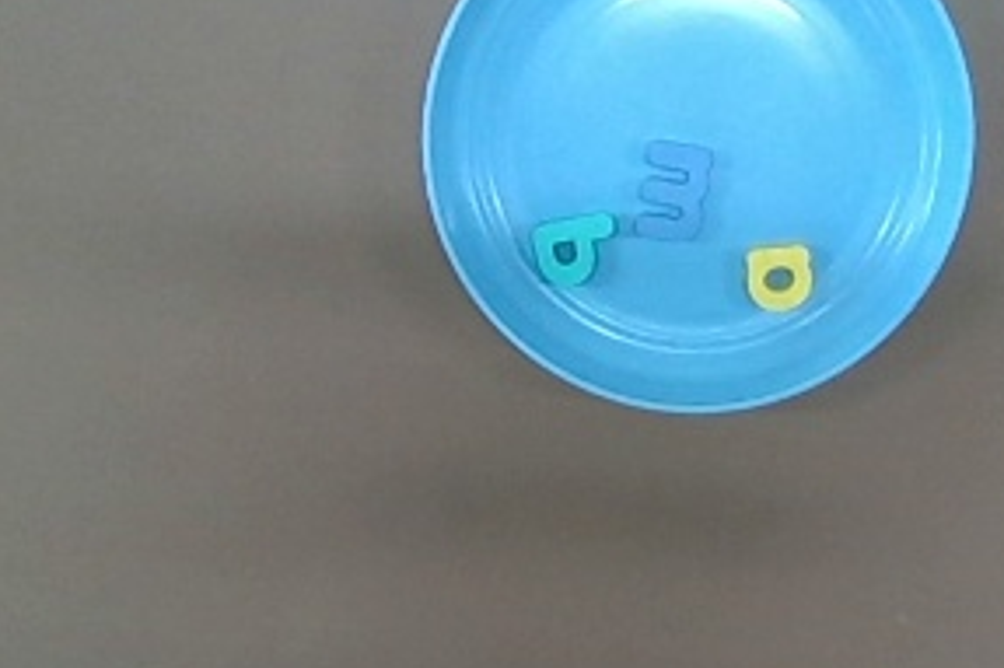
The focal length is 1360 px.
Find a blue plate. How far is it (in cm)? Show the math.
Pixel: (697, 117)
Edges: (425, 136), (974, 136)
Span in the image = 974 - 425 = 549 px
Physical span ≈ 19.6 cm
Distance = focal length * physical span / span in the image = 1360 * 19.6 / 549 = 48.6 cm
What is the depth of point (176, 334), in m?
0.537
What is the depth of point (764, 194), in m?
0.510
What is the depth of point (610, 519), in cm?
55.8
